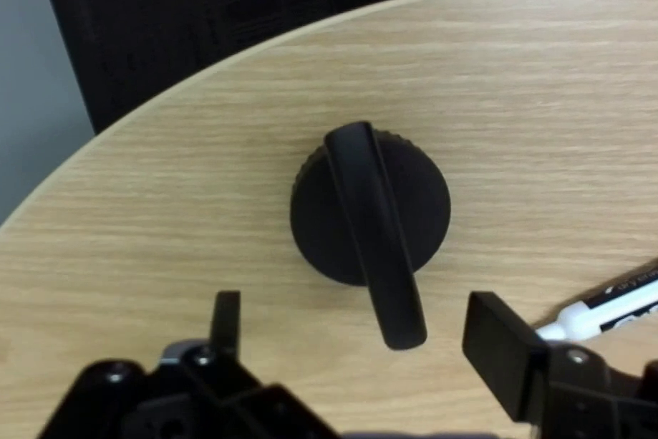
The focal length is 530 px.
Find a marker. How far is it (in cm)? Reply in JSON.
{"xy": [644, 294], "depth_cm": 23.6}
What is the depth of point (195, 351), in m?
0.12
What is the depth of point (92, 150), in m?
0.24
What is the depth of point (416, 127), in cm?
22.7
